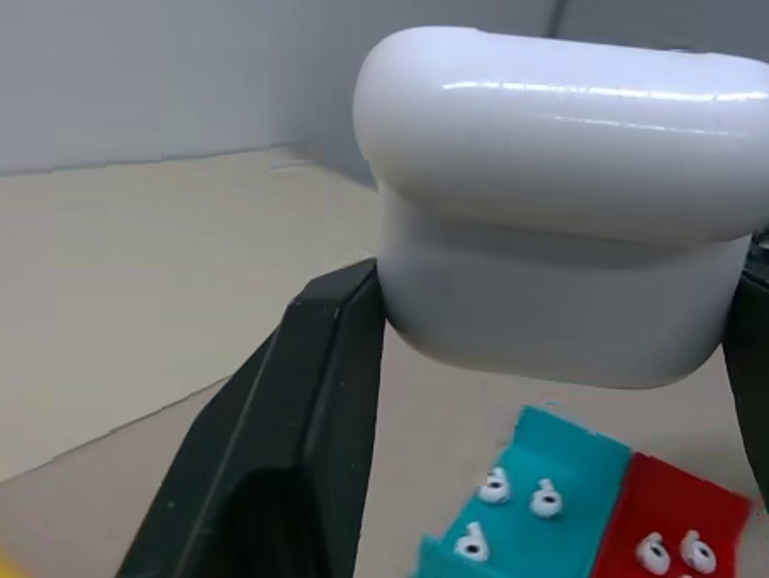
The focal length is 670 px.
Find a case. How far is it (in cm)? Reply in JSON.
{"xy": [581, 225], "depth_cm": 7.9}
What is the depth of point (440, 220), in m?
0.083
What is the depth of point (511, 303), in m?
0.089
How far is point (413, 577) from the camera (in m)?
0.287
